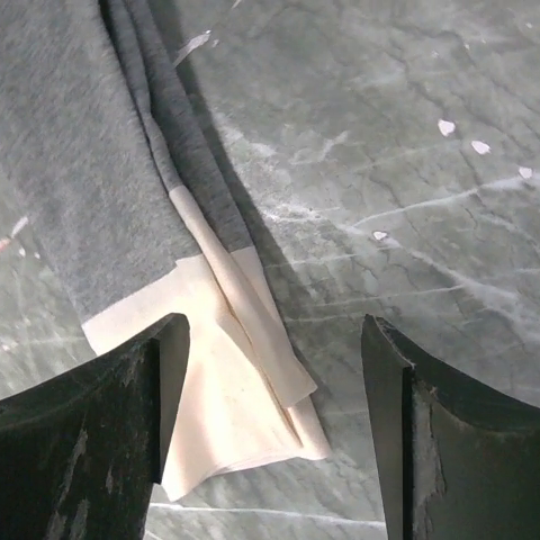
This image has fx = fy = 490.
**Question:** Determine whether the grey cloth near (57, 68) is within 7 centimetres of the end-effector fingertips. (yes/no)
**Answer:** no

